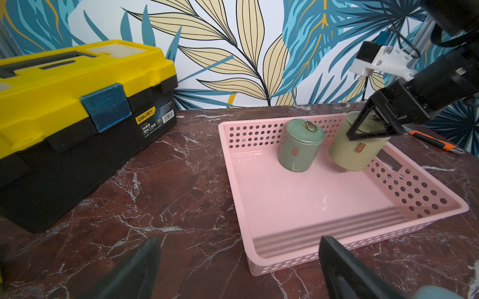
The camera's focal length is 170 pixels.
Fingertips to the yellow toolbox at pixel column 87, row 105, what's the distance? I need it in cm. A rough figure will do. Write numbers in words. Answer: Twenty-nine centimetres.
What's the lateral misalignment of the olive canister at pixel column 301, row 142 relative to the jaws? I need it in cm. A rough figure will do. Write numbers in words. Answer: Right twelve centimetres.
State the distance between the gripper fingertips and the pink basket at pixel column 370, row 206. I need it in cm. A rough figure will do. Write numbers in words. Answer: Thirty-five centimetres.
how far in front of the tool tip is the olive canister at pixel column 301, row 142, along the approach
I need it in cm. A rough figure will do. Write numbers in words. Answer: Twenty-three centimetres.
